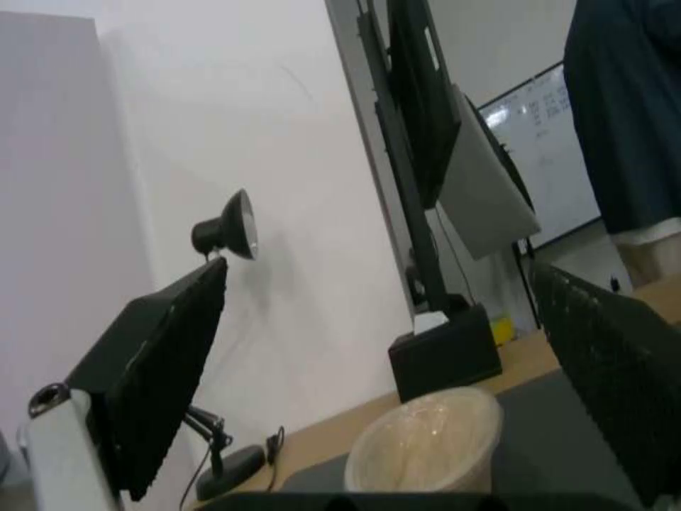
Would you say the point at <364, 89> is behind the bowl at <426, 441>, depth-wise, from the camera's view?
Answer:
Yes.
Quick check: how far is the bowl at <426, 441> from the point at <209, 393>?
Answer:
It's about 78.4cm.
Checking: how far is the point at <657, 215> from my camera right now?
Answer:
The camera is 99.4cm from the point at <657, 215>.
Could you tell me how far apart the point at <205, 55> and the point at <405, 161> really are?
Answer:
62.6cm
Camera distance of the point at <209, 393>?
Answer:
About 100.6cm.
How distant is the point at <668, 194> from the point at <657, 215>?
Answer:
Looks like 4.9cm.
